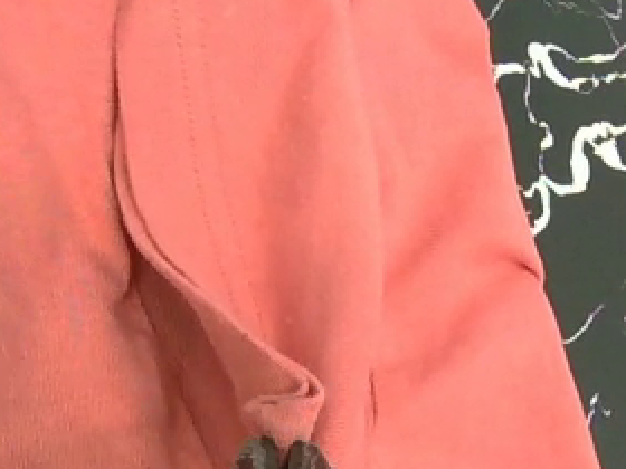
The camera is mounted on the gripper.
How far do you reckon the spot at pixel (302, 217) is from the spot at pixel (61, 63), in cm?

6.7 cm

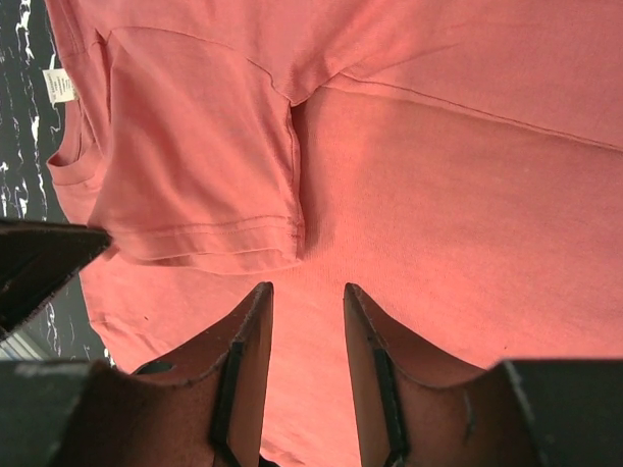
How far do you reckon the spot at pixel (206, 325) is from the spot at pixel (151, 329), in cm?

7.8 cm

